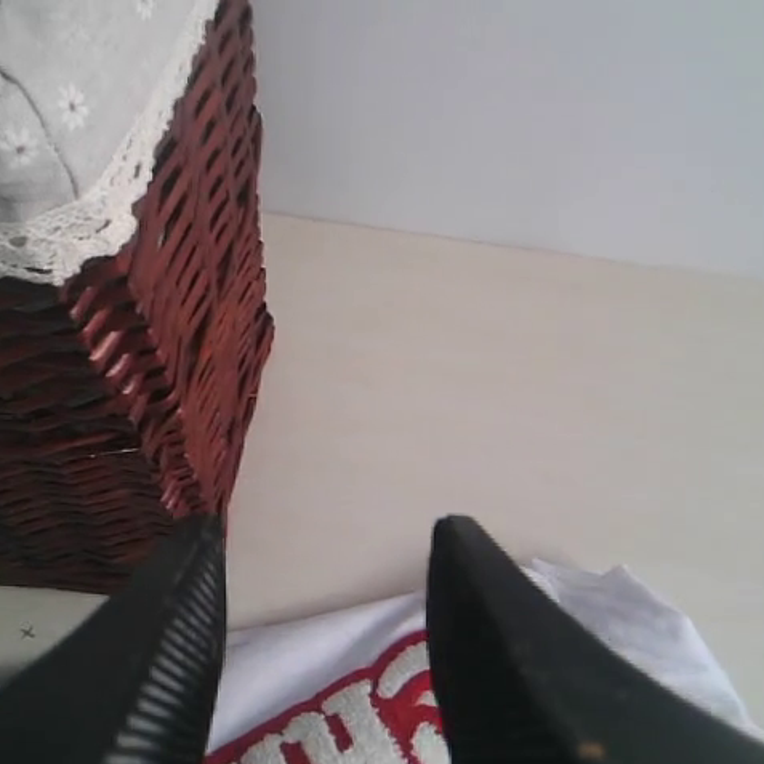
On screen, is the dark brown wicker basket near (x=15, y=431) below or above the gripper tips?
Above.
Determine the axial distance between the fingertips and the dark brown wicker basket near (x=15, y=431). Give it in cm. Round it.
17 cm.
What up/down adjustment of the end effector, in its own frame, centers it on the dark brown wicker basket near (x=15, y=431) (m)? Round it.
0.06 m down.
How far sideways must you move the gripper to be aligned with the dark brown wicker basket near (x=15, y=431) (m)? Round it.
0.12 m to the left.
